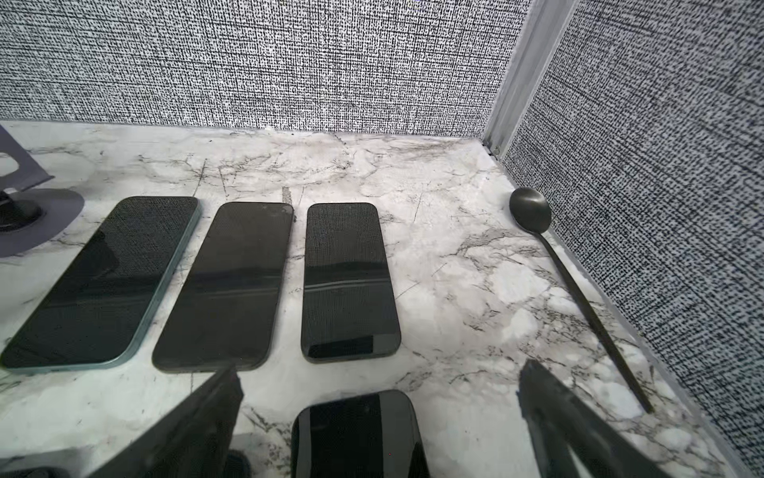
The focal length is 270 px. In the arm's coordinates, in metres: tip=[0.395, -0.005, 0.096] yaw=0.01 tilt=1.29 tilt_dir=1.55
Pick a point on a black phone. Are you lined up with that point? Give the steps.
Black phone: pixel (351, 327)
Going straight down, the gripper lands at: (354, 438)
Error right in the picture ≈ -0.003 m
Error up in the picture ≈ 0.062 m
Picture right, in the arm's axes = (cos(yaw), sin(yaw)) = (cos(0.01), sin(0.01)) = (1.000, 0.010)
Picture up, in the arm's axes = (-sin(yaw), cos(yaw)) = (-0.010, 1.000)
Move = error right * picture right + error up * picture up = -0.003 * (1.000, 0.010) + 0.062 * (-0.010, 1.000) = (-0.004, 0.062) m
Target = tip + move = (0.395, -0.005) + (-0.004, 0.062) = (0.391, 0.057) m
Distance to move = sqrt((-0.004)^2 + 0.062^2) = 0.062 m
Lined up (within 0.02 m)? 0.062 >= 0.02, so no
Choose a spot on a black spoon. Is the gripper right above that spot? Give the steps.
Black spoon: pixel (529, 206)
Going straight down, the gripper lands at: (354, 438)
Error right in the picture ≈ 0.183 m
Error up in the picture ≈ 0.190 m
Picture right, in the arm's axes = (cos(yaw), sin(yaw)) = (cos(0.01), sin(0.01)) = (1.000, 0.010)
Picture up, in the arm's axes = (-sin(yaw), cos(yaw)) = (-0.010, 1.000)
Move = error right * picture right + error up * picture up = 0.183 * (1.000, 0.010) + 0.190 * (-0.010, 1.000) = (0.181, 0.192) m
Target = tip + move = (0.395, -0.005) + (0.181, 0.192) = (0.576, 0.187) m
Distance to move = sqrt(0.181^2 + 0.192^2) = 0.264 m
Lined up (within 0.02 m)? 0.264 >= 0.02, so no
